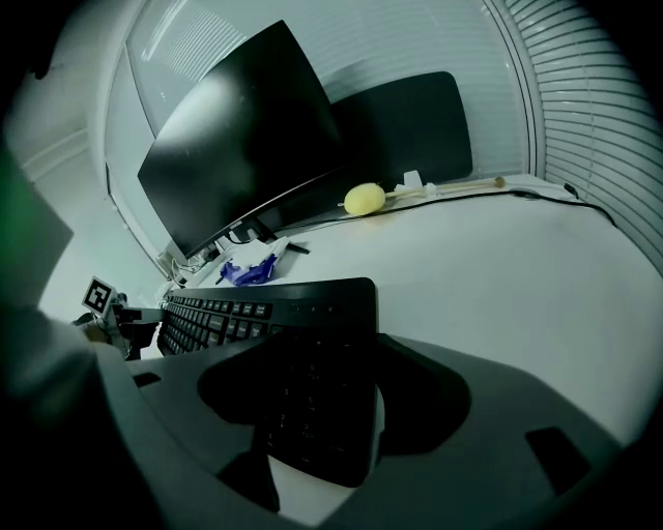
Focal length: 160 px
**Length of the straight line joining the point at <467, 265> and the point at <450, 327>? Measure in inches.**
About 3.2 in.

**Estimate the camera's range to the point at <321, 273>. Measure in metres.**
0.246 m.

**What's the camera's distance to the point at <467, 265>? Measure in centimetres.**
Looks like 14.5 cm.

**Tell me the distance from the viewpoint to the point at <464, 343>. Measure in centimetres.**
The point at <464, 343> sits about 9.5 cm away.

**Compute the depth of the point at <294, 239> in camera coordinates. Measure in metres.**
About 0.400 m.

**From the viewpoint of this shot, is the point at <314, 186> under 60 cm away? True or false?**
true

